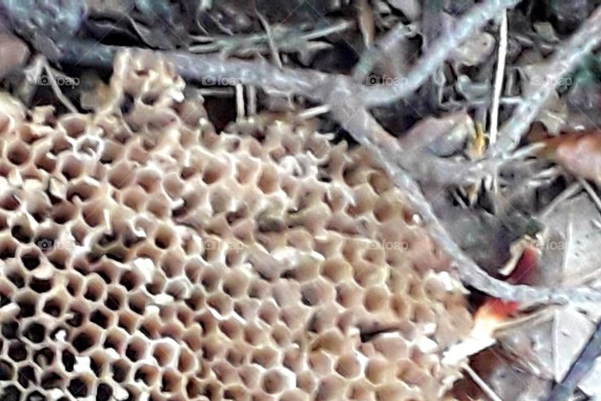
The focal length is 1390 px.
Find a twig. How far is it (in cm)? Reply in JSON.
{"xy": [498, 80], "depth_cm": 26.9}
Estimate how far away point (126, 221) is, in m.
0.242
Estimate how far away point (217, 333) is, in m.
0.244
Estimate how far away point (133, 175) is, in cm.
24.3
